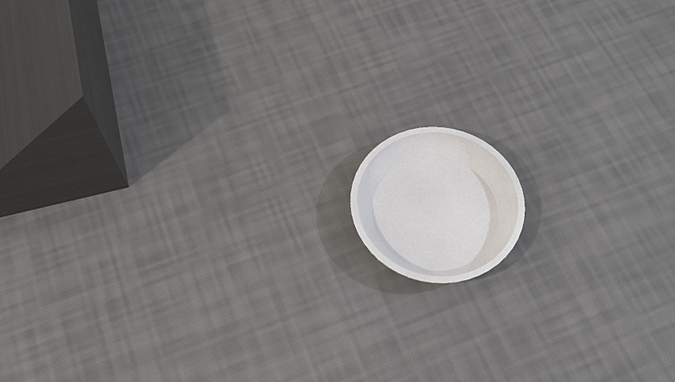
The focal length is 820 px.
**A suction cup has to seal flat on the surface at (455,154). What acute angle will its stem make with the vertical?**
about 49 deg

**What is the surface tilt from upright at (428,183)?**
about 90 deg

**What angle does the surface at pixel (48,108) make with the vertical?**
about 51 deg

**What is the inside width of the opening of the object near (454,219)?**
about 6 cm

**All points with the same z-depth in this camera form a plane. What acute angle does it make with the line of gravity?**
about 63 deg

